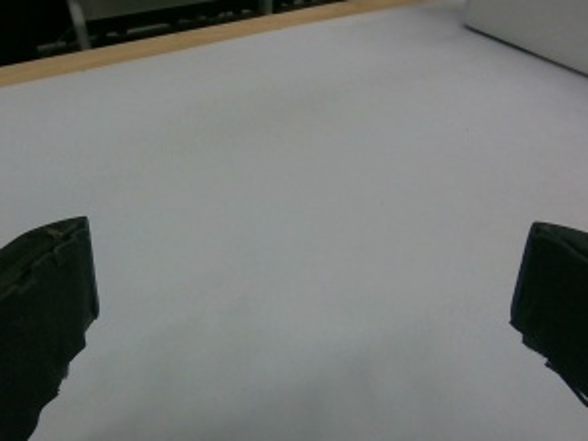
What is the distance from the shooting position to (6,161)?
261mm

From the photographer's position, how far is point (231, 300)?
19.6 centimetres

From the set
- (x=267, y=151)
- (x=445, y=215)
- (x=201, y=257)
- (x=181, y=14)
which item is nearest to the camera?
(x=201, y=257)

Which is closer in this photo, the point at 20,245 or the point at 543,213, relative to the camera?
the point at 20,245

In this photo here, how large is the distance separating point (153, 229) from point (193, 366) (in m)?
0.084

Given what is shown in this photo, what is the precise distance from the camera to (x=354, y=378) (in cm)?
17.2

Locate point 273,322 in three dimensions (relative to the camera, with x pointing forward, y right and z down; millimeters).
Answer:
(188, -10, 45)

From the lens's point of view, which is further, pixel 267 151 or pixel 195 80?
pixel 195 80

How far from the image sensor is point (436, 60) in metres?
0.403

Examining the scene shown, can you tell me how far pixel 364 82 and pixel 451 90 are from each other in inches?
2.77

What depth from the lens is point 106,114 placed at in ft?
1.012

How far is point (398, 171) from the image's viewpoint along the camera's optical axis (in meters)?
0.274

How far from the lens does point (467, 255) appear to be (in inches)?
8.88

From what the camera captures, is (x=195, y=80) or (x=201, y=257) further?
(x=195, y=80)

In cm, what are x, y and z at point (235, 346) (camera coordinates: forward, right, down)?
(17.9, -2.5, 5.3)

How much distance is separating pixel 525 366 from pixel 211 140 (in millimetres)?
218

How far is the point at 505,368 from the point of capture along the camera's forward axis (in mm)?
180

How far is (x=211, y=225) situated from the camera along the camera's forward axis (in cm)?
23.0

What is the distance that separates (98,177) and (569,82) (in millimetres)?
384

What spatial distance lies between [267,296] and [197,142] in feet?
0.448

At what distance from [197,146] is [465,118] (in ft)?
0.649

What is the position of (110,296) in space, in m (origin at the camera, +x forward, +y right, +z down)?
(0.192, -0.085, 0.035)

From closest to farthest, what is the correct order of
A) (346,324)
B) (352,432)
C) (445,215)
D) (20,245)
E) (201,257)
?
(20,245) < (352,432) < (346,324) < (201,257) < (445,215)
